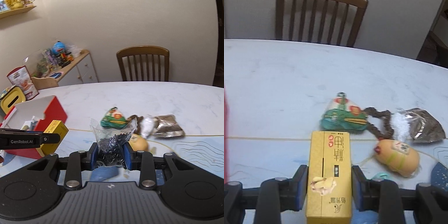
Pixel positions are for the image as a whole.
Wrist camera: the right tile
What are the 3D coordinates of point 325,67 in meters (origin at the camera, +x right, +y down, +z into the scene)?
(-0.024, -0.102, 0.492)

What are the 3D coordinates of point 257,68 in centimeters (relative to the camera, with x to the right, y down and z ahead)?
(-17.1, -9.4, 44.2)

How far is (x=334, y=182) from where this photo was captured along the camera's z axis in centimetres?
14.1

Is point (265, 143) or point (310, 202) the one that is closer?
point (310, 202)

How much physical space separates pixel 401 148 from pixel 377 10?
42.10 inches

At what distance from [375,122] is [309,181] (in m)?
0.28

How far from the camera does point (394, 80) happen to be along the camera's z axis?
0.52 metres

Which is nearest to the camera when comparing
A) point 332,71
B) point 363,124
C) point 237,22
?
point 363,124

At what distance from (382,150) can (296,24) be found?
932 millimetres

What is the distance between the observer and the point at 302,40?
1121 mm

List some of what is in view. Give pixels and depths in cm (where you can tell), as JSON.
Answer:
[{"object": "yellow carton", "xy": [329, 176], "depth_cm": 14.3}, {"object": "brown bead string", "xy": [378, 122]}, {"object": "yellow-orange egg-shaped toy", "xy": [396, 156], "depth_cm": 31.5}, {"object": "green triangular pouch", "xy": [343, 116], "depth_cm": 34.9}, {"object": "dark foil packet", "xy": [425, 127], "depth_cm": 37.3}]

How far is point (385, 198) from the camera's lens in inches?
3.29

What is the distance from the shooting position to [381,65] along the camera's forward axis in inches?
21.71

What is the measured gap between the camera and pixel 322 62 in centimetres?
50.2

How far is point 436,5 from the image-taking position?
1.15 metres

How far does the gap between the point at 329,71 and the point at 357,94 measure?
3.51 inches

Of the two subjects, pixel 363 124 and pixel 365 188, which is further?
pixel 363 124

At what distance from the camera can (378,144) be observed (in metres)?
0.34
